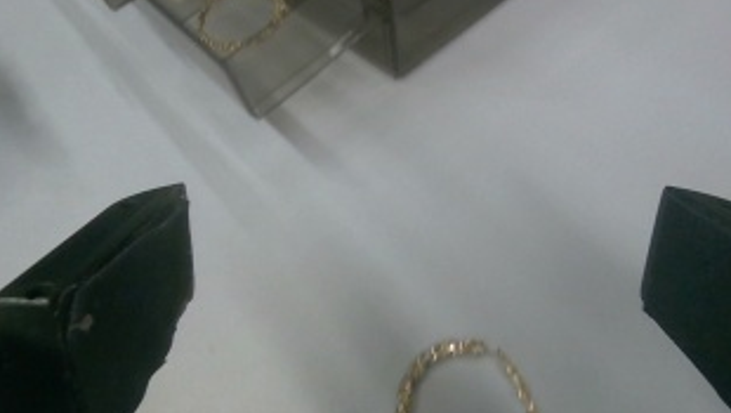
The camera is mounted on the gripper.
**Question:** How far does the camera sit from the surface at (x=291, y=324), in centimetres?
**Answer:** Somewhere near 18.8 cm.

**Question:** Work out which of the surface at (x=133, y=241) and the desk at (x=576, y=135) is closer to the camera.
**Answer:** The surface at (x=133, y=241) is nearer the lens.

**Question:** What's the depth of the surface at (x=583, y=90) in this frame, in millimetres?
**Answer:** Somewhere near 229 mm.

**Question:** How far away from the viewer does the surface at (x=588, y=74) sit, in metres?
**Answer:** Approximately 0.233 m.

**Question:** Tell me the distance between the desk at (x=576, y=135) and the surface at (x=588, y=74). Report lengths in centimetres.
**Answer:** Straight line: 3.7 cm.

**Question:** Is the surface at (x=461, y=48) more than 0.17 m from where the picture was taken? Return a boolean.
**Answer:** True

